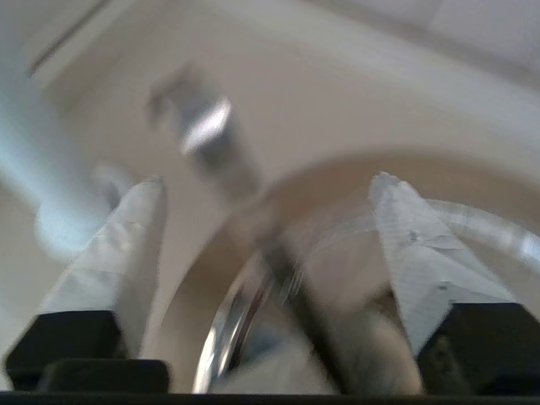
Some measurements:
Seen from the camera, the spot at pixel (30, 110) lies at a depth of 12.0 cm.
The camera is separated from the spot at pixel (462, 154) by 25.8 cm.
In the real scene, the spot at pixel (328, 113) and the spot at pixel (472, 30) are separated by 11.2 cm, point to point.
The spot at pixel (6, 165) lies at roughly 13.1 cm from the camera.
